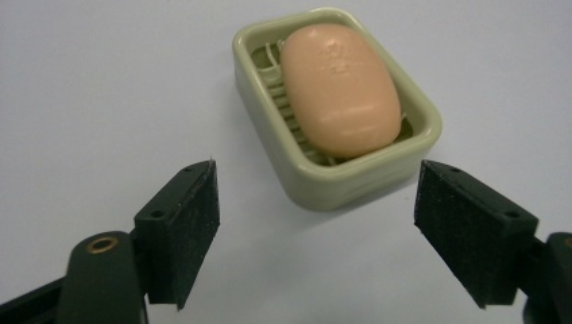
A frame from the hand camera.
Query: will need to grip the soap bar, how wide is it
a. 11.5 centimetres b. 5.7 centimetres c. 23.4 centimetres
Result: b.
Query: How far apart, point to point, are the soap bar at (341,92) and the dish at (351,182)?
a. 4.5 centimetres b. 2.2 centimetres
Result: a.
